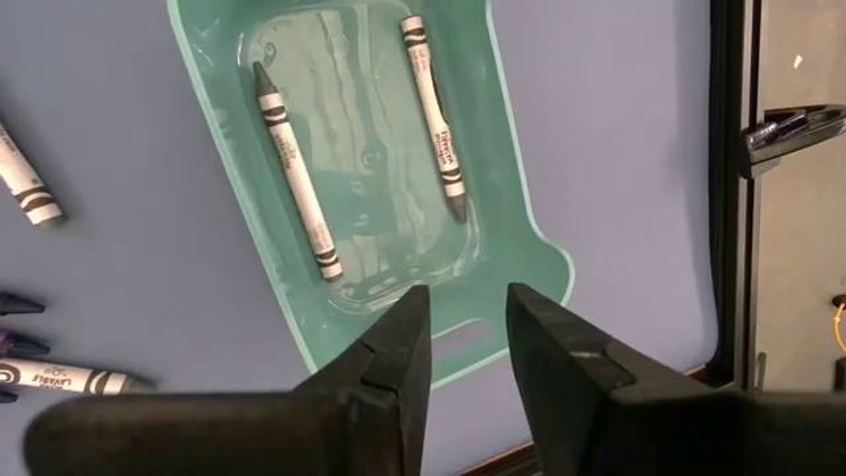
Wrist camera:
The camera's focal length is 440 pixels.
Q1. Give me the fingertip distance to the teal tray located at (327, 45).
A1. Estimated at 4.9 in.

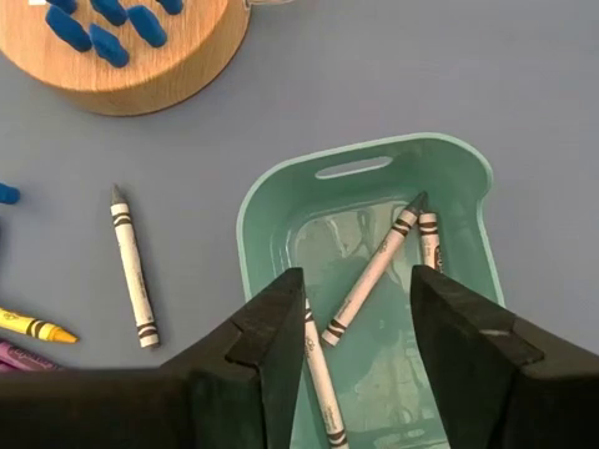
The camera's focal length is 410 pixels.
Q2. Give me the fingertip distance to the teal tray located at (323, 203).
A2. Estimated at 4.4 in.

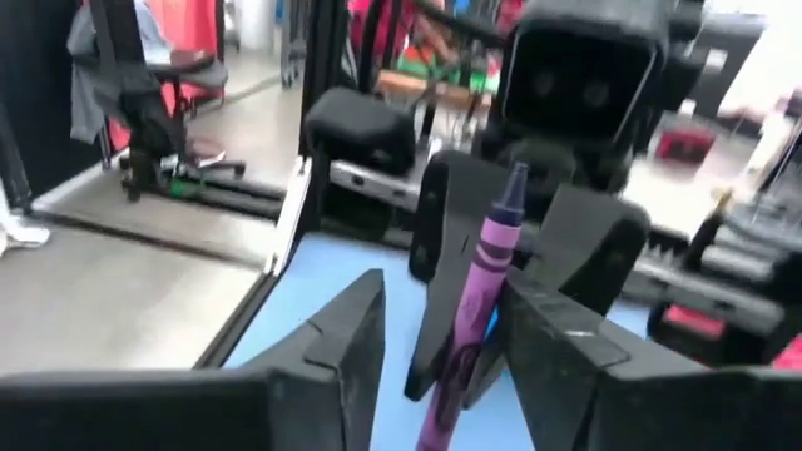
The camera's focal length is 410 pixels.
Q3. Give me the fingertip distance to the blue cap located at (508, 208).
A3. Estimated at 1.3 in.

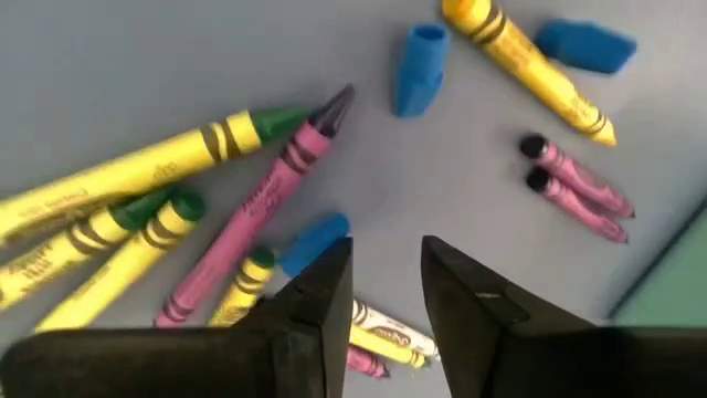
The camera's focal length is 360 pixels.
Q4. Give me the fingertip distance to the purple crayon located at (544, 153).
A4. Estimated at 2.5 in.

